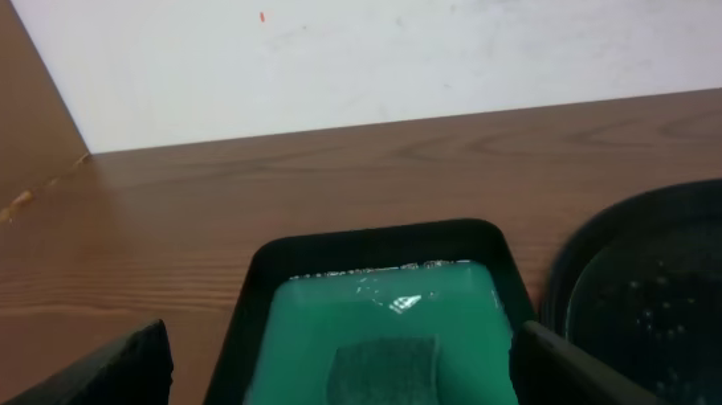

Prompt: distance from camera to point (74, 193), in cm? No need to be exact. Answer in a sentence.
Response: Point (74, 193) appears at a camera distance of 57 cm.

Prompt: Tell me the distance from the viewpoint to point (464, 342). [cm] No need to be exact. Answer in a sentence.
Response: Relative to the camera, point (464, 342) sits at a depth of 28 cm.

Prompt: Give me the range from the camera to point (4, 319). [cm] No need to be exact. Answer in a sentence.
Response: The picture puts point (4, 319) at a depth of 37 cm.

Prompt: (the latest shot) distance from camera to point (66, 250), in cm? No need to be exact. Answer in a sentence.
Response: The distance between the lens and point (66, 250) is 45 cm.

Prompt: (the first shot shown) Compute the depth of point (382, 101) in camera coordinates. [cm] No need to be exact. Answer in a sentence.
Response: Along the camera's viewing axis, point (382, 101) is 59 cm out.

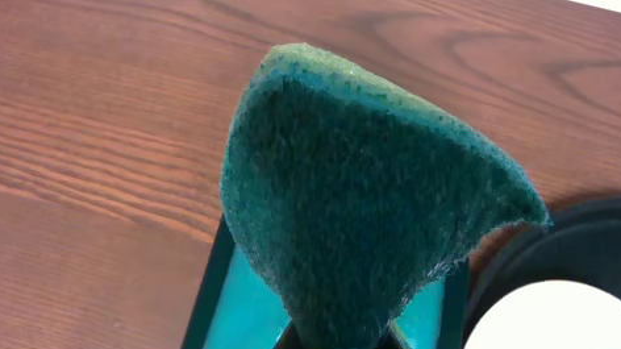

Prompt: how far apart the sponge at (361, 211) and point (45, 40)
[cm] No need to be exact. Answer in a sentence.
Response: A string stretched from the sponge at (361, 211) to point (45, 40) would measure 45 cm.

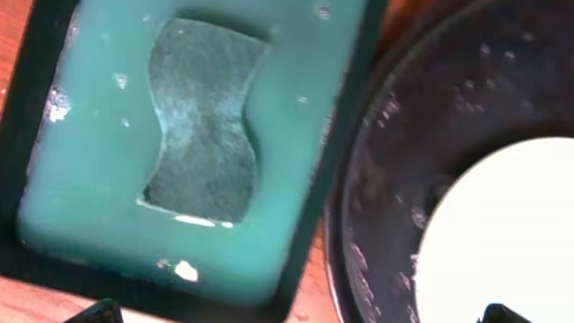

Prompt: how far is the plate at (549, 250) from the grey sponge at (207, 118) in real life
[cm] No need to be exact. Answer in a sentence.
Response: The grey sponge at (207, 118) and the plate at (549, 250) sit about 26 cm from each other.

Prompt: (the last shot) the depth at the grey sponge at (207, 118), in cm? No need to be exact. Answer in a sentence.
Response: The grey sponge at (207, 118) has a depth from the camera of 28 cm.

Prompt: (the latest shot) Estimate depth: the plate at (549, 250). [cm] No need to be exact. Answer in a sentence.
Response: From the look of it, the plate at (549, 250) is 32 cm from the camera.

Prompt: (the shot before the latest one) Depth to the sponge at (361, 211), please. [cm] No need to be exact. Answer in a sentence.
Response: The sponge at (361, 211) has a depth from the camera of 7 cm.

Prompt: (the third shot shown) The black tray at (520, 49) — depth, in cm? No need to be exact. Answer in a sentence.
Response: The estimated depth of the black tray at (520, 49) from the camera is 30 cm.

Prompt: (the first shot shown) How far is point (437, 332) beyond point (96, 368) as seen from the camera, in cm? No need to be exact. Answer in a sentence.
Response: The additional distance from the camera to point (437, 332), beyond point (96, 368), is 22 cm.

